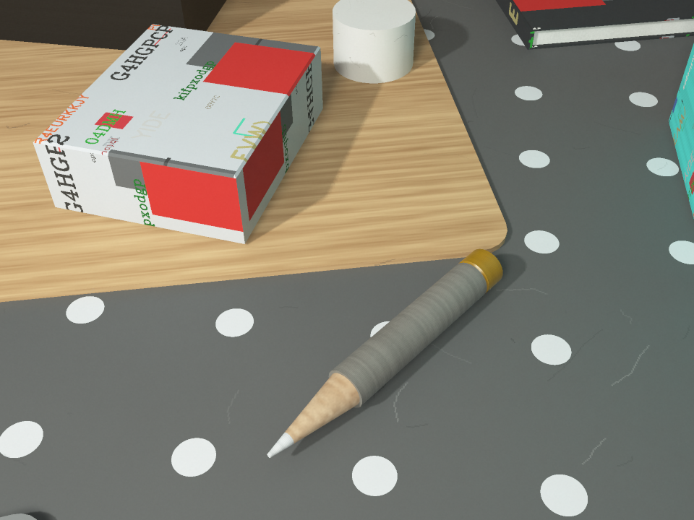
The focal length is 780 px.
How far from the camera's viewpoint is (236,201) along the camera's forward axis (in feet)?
0.800

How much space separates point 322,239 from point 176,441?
0.279ft

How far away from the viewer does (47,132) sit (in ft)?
0.837

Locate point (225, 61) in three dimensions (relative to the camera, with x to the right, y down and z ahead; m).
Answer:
(-0.045, -0.073, 0.287)

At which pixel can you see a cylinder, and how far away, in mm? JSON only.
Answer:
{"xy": [373, 39], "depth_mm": 316}

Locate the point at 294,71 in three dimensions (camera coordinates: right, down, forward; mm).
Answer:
(-19, -69, 282)

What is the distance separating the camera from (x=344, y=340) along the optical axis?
9.03 inches

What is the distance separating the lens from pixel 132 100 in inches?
10.59

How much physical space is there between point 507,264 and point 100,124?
0.142 meters

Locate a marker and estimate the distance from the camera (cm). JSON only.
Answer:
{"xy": [395, 344], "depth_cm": 21.3}

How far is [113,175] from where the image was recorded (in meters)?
0.252

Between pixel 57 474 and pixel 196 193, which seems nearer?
pixel 57 474

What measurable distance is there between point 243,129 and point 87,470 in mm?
116

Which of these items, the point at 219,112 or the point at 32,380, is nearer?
the point at 32,380

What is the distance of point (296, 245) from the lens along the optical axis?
0.842ft

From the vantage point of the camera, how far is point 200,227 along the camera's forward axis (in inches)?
10.11

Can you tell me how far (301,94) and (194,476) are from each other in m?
0.146

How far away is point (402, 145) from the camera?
29.7 centimetres
